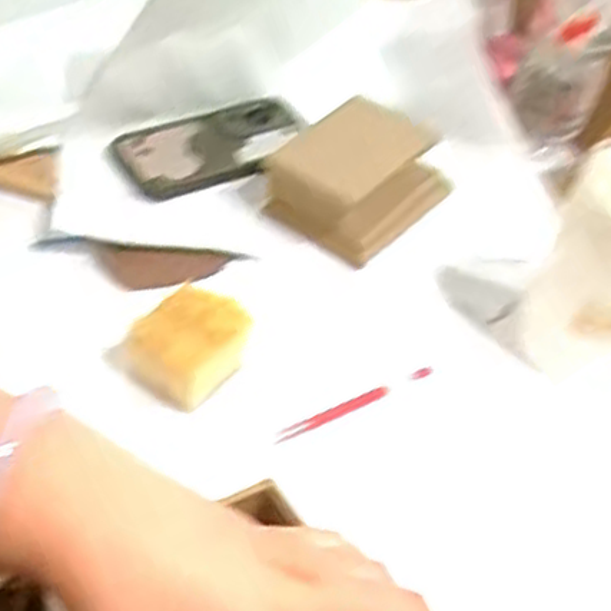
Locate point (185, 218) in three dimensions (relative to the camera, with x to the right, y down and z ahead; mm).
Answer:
(-91, -66, 695)

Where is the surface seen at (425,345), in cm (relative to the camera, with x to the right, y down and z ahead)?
(8.2, 2.8, 64.0)

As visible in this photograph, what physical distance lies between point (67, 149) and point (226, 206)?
0.138 meters

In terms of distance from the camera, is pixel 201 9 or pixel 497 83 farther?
pixel 497 83

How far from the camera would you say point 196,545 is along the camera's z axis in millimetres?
321

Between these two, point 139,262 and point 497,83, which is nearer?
point 139,262

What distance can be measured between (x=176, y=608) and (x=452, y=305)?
41.0 cm

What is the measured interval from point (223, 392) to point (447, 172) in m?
0.296

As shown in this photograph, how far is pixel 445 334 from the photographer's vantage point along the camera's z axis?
65.2 centimetres

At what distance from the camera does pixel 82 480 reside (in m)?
0.317

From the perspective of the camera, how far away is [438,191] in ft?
2.474

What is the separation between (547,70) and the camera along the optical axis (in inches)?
32.48

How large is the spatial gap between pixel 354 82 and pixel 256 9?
0.413 ft

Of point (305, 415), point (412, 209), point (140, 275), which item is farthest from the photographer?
point (412, 209)

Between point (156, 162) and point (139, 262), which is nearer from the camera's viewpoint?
point (139, 262)

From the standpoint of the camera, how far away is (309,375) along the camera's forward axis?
60.5 cm

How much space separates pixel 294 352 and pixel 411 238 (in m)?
0.158

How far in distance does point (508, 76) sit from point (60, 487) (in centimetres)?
65.1

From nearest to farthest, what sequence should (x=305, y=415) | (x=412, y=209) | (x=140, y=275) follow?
(x=305, y=415) < (x=140, y=275) < (x=412, y=209)

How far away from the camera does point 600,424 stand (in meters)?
0.638

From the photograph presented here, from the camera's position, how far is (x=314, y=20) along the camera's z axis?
78.6 centimetres

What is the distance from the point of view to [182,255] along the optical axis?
65.8 centimetres

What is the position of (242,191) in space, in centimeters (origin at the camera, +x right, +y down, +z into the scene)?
(-5.0, -9.0, 73.2)
